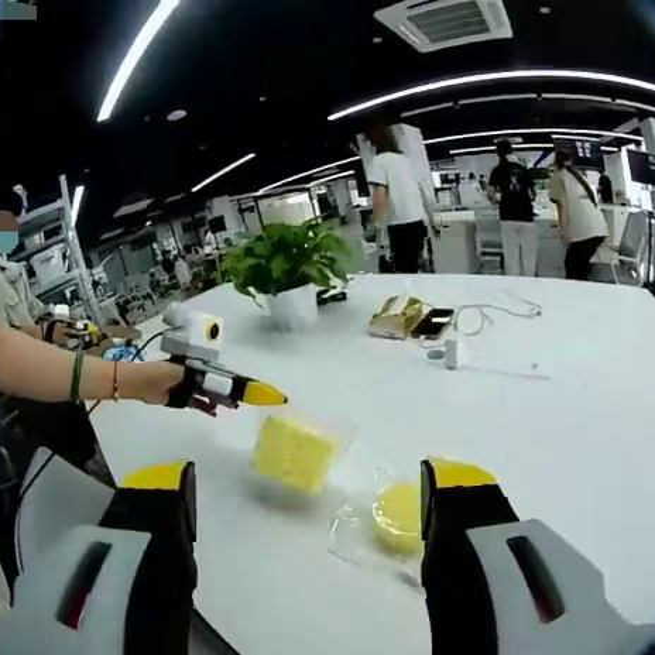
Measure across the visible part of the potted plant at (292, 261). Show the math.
True span ≈ 27.0 cm
Edges: (264, 294), (324, 225)
Span in pixels = √((324 − 264)² + (294 − 225)²) = 91 px
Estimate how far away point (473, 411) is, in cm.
40.7
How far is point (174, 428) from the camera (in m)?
0.566
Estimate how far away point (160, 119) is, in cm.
251.6
